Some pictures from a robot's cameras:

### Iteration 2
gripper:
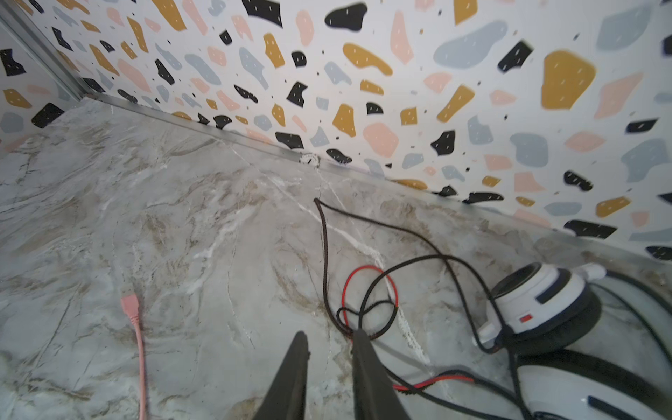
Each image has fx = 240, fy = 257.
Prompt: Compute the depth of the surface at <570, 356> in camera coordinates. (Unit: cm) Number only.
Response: 20.5

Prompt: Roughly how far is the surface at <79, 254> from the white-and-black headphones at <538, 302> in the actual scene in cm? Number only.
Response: 56.8


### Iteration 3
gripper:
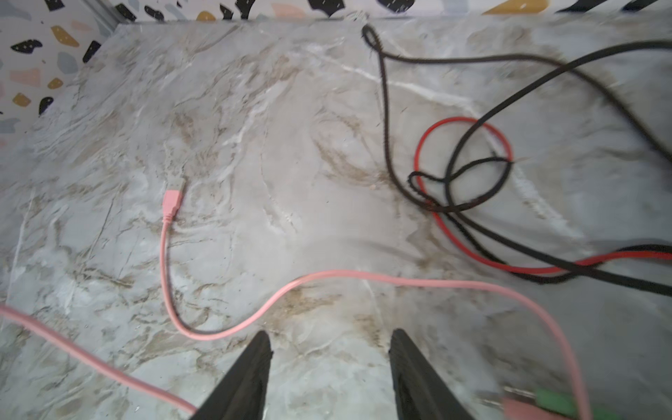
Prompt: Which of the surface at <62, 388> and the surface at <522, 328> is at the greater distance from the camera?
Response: surface at <62, 388>

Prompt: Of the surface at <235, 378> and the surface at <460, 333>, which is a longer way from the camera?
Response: surface at <460, 333>

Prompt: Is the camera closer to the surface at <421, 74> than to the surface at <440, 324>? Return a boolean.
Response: False


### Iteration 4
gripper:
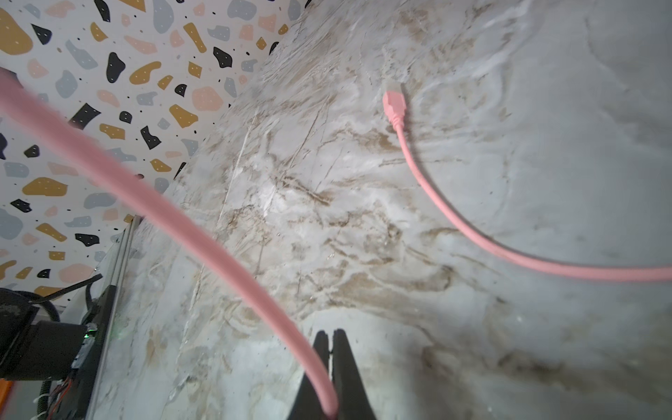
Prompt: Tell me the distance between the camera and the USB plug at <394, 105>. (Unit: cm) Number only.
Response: 17.7

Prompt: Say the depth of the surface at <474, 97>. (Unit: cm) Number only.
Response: 15.0


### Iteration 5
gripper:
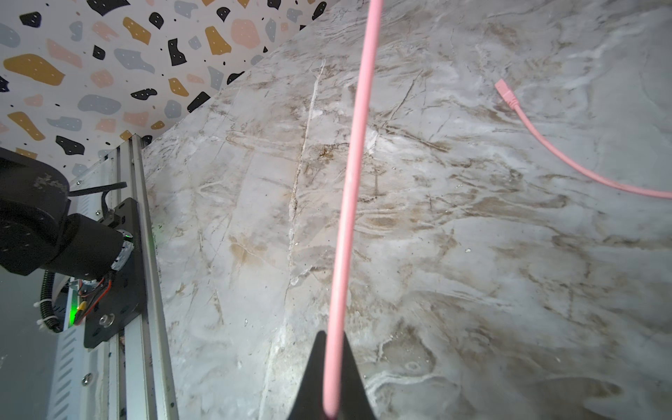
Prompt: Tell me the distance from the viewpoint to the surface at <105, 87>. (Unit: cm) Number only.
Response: 44.8

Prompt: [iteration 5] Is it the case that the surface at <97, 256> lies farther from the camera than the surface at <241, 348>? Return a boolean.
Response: True

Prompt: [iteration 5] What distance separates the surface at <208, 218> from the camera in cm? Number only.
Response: 30.5

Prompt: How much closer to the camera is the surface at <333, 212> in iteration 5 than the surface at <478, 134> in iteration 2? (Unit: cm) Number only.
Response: 6.3

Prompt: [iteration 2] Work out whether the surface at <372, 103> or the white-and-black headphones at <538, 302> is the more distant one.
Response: surface at <372, 103>

